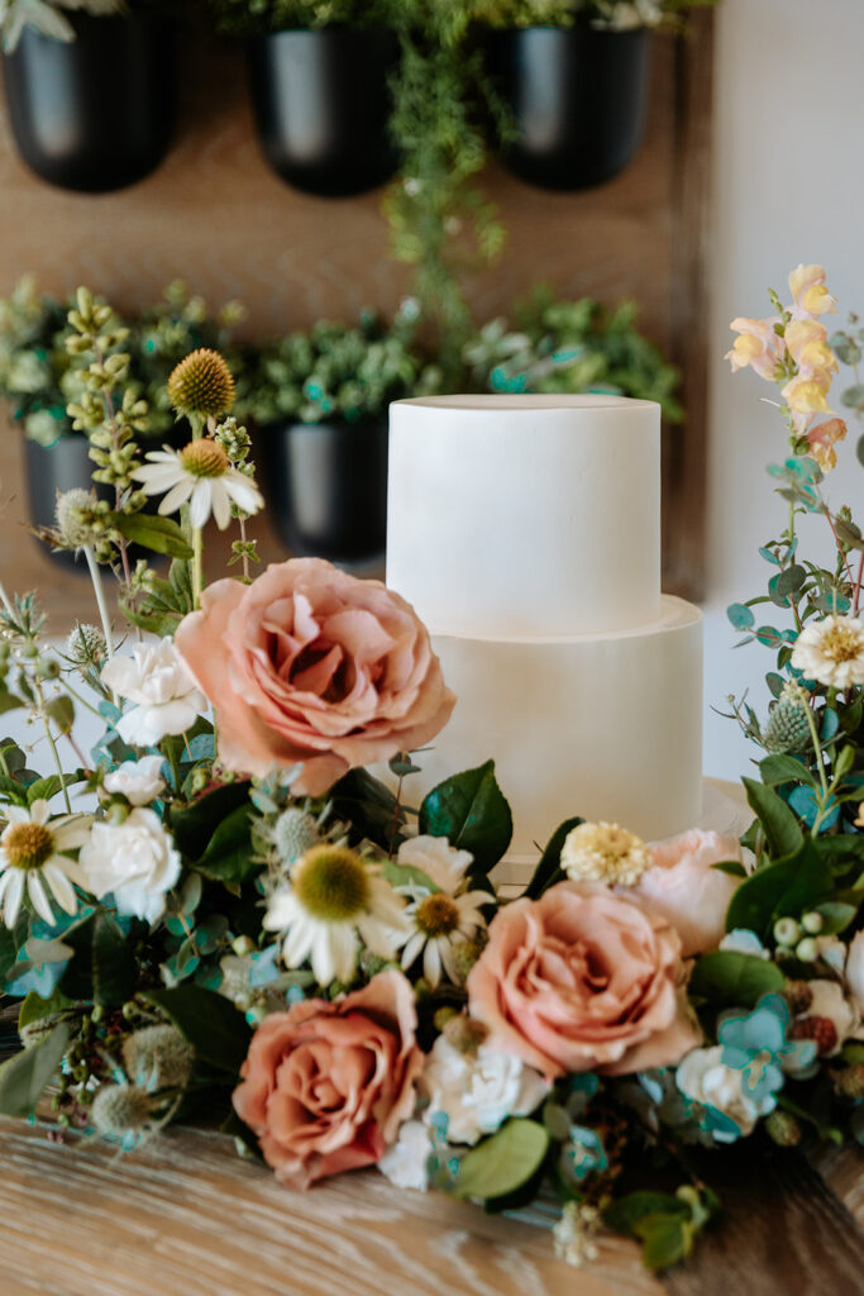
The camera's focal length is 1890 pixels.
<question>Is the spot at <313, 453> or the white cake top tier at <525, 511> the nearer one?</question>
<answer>Checking the spot at <313, 453> against the white cake top tier at <525, 511>, the one with less depth is the white cake top tier at <525, 511>.</answer>
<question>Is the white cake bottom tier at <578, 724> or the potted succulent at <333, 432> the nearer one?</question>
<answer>Checking the white cake bottom tier at <578, 724> against the potted succulent at <333, 432>, the one with less depth is the white cake bottom tier.</answer>
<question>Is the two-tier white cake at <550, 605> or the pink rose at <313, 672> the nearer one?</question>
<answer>Checking the two-tier white cake at <550, 605> against the pink rose at <313, 672>, the one with less depth is the pink rose.</answer>
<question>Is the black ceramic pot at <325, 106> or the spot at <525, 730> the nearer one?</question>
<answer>Checking the black ceramic pot at <325, 106> against the spot at <525, 730>, the one with less depth is the spot at <525, 730>.</answer>
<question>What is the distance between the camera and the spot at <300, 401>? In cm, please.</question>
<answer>Along the camera's viewing axis, the spot at <300, 401> is 164.7 centimetres out.</answer>
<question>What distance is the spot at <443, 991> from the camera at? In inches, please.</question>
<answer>The spot at <443, 991> lies at roughly 31.2 inches from the camera.</answer>
